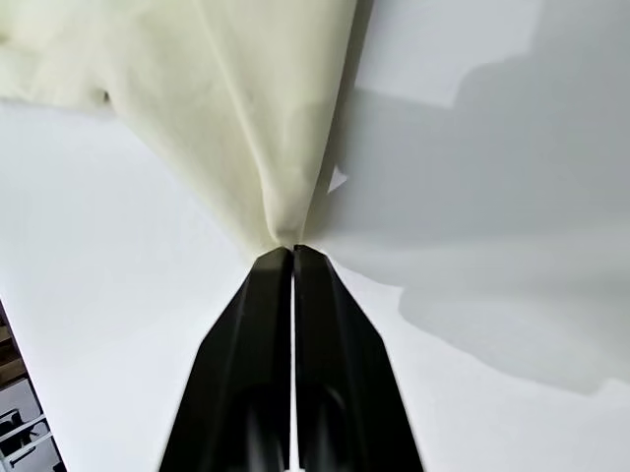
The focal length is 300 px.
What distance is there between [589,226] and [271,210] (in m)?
0.09

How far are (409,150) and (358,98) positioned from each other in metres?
0.02

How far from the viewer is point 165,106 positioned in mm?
115

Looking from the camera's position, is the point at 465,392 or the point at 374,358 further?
the point at 465,392

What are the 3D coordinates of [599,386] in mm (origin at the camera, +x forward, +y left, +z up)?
(84, -82, -40)

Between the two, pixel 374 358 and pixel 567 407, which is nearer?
pixel 374 358

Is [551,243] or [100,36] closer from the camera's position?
[551,243]

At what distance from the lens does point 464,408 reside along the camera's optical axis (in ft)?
0.34

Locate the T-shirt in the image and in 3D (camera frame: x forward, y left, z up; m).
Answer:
(265,128), at (0.093, 0.015, 0.038)

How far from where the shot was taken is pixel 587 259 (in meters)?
0.08

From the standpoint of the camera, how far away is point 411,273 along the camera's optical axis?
10.1 centimetres

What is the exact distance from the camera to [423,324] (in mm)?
104

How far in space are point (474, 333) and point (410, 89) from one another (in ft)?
0.26

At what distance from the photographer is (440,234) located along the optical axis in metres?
0.09

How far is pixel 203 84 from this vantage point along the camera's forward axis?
10.5 cm

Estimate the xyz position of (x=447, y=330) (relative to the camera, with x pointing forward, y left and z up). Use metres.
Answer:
(0.101, -0.045, -0.028)

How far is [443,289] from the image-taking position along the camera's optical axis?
0.10m
